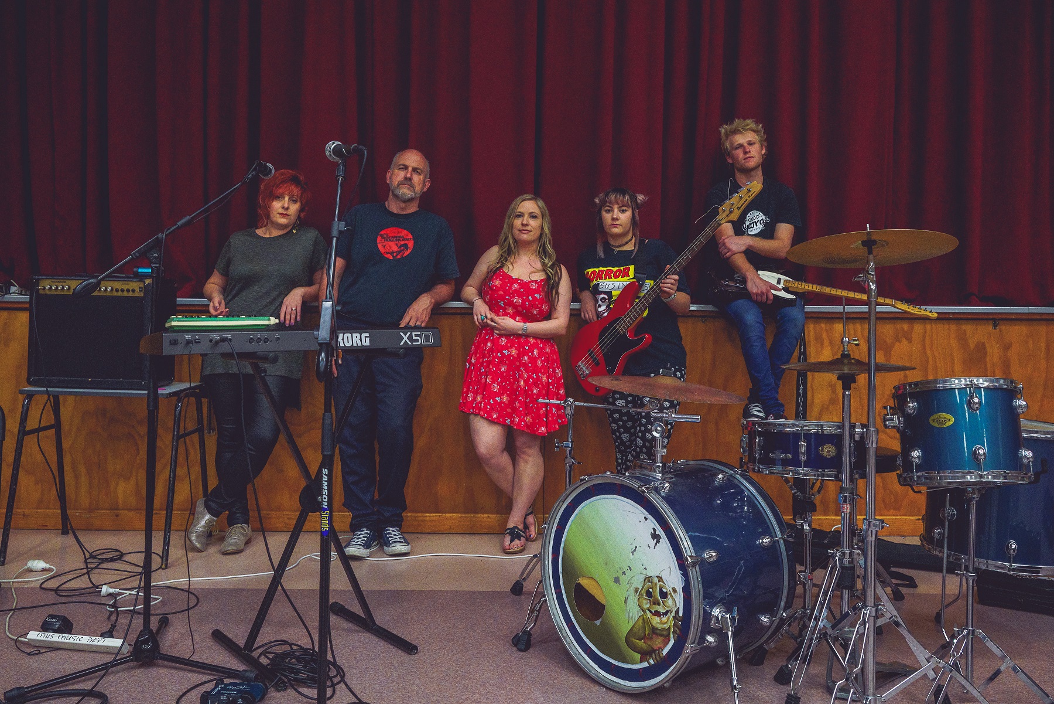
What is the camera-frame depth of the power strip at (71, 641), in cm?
209.0
